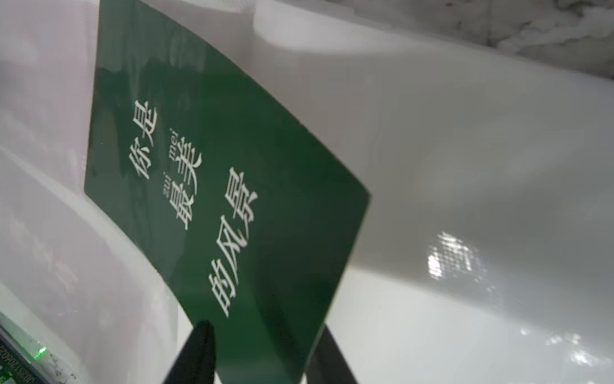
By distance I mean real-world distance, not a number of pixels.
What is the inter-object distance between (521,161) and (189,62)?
0.099 m

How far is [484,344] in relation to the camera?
129mm

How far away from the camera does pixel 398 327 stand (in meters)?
0.138

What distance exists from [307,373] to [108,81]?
0.126 meters

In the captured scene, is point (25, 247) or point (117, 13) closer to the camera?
point (117, 13)

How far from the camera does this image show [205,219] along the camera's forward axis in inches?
4.38

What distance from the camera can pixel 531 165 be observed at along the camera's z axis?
0.357 ft

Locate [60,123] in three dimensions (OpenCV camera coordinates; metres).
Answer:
(-0.126, -0.032, 0.175)

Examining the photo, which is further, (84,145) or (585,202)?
(84,145)

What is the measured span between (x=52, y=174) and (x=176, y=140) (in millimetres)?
120

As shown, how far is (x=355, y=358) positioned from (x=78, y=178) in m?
0.150

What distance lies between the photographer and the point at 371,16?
0.374 ft

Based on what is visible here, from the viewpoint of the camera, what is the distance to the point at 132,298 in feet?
0.633

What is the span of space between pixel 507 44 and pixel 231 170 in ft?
0.267

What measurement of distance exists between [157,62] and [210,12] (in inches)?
0.99

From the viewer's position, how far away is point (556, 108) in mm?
103

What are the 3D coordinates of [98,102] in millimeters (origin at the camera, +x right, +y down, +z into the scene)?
(-91, -36, 151)

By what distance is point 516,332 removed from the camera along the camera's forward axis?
0.125m

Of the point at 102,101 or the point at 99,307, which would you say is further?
the point at 99,307

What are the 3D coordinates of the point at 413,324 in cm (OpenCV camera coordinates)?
(3.3, 3.9, 13.6)

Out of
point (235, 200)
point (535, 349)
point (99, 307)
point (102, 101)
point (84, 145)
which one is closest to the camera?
point (235, 200)

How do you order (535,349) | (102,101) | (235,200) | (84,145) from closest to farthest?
(235,200) < (535,349) < (102,101) < (84,145)

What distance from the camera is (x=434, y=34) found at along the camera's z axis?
0.110m
